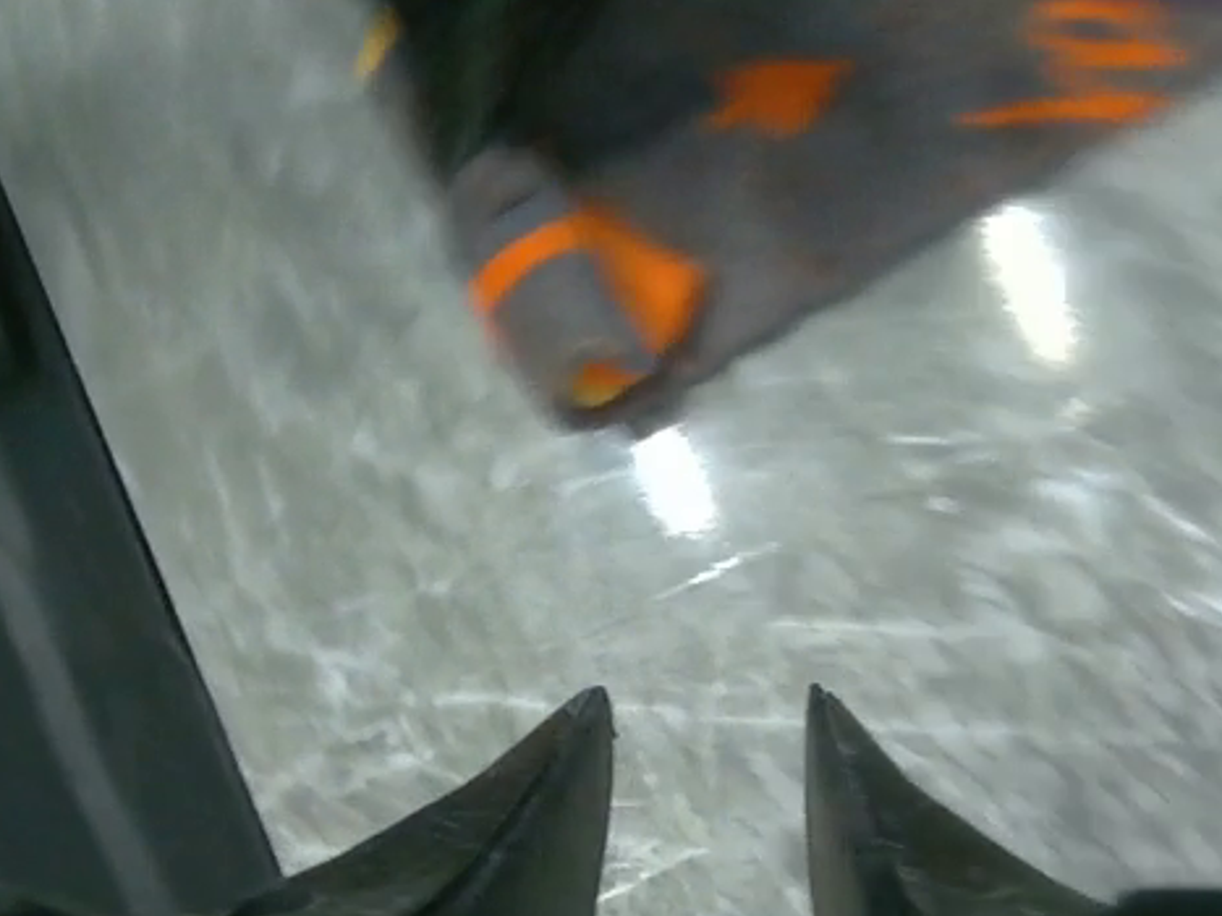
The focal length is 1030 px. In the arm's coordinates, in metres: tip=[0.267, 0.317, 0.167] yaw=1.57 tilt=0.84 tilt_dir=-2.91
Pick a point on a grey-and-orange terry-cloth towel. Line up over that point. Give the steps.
Grey-and-orange terry-cloth towel: pixel (681, 163)
Going straight down, the gripper lands at: (858, 622)
Offset right in the picture: about -0.053 m
Offset up in the picture: about 0.134 m
Picture right, in the arm's axes = (cos(yaw), sin(yaw)) = (cos(1.57), sin(1.57)) = (0.001, 1.000)
Picture up, in the arm's axes = (-sin(yaw), cos(yaw)) = (-1.000, 0.001)
Move = offset right * picture right + offset up * picture up = -0.053 * (0.001, 1.000) + 0.134 * (-1.000, 0.001) = (-0.134, -0.053) m
New position = tip + move = (0.267, 0.317) + (-0.134, -0.053) = (0.133, 0.264) m
Length of the move = sqrt((-0.134)^2 + (-0.053)^2) = 0.144 m
Lined up to begin with (within 0.02 m)? 0.144 >= 0.02, so no
